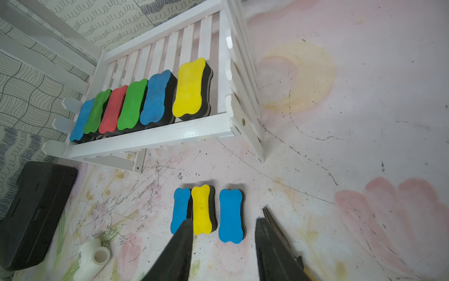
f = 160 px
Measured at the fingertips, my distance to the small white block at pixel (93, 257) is 36 centimeters.
